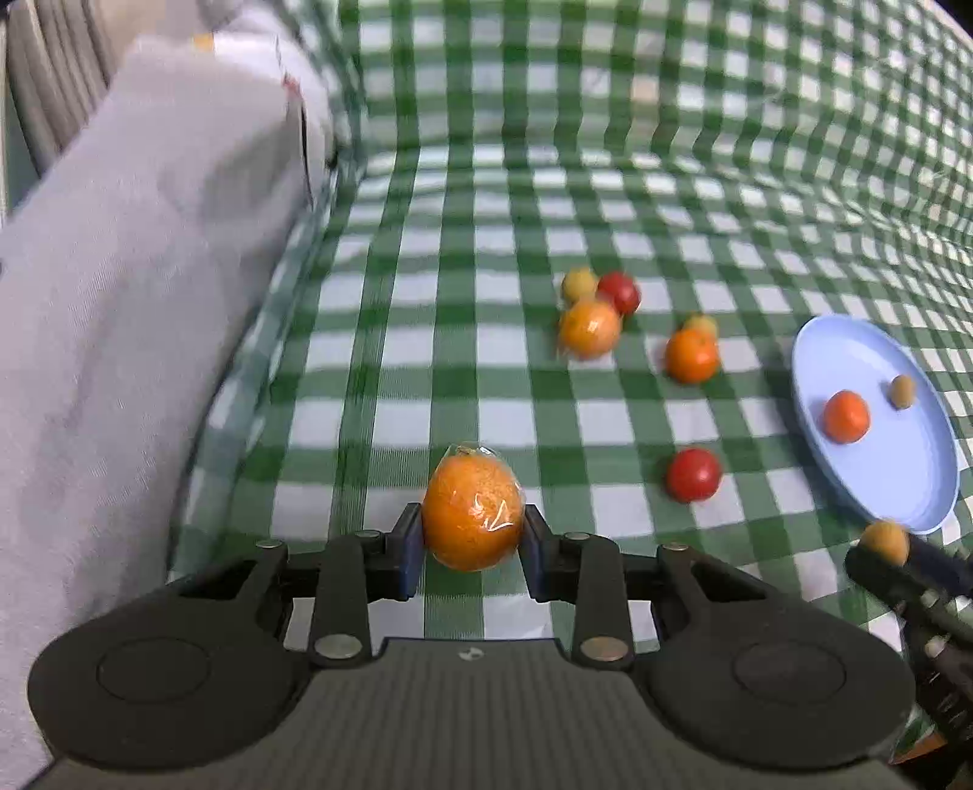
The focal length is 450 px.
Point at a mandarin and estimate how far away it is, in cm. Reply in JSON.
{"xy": [474, 500], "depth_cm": 13.6}
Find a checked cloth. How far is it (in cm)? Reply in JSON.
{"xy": [772, 163], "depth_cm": 45.6}
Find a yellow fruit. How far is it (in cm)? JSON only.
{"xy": [579, 284], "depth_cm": 31.5}
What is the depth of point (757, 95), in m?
0.385
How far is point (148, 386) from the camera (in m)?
0.186
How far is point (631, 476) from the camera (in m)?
0.250
